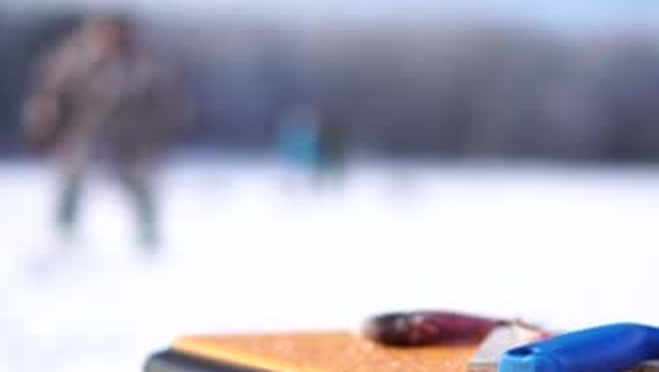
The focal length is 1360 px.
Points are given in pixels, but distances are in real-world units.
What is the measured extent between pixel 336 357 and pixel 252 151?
4116cm

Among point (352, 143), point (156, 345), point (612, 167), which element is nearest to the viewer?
point (156, 345)

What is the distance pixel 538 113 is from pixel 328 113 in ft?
28.4

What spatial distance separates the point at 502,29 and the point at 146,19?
530 inches

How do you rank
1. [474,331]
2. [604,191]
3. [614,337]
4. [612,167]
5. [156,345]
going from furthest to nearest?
[612,167]
[604,191]
[156,345]
[474,331]
[614,337]

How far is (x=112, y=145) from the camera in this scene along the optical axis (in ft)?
27.9

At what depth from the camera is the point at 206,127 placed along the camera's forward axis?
47329 mm

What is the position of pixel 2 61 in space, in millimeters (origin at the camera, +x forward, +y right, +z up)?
(43450, -10248, 3909)

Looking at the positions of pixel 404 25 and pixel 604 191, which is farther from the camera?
pixel 404 25

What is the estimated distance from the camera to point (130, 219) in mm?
12410

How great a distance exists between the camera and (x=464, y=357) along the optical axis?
6.58ft

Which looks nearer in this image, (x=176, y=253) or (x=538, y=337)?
(x=538, y=337)

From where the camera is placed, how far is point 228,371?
6.53 feet

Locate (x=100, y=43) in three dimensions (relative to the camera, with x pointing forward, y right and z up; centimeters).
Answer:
(858, -142, 89)

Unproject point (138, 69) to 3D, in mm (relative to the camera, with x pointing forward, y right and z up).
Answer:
(8623, -1192, 729)

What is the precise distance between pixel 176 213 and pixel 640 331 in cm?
1238

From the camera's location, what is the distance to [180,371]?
6.83ft

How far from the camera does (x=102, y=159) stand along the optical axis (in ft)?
27.6

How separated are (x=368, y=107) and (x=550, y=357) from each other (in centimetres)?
4835

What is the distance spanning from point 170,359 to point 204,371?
13cm

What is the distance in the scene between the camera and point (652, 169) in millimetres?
32834

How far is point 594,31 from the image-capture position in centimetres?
5121

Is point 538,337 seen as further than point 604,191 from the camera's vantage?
No
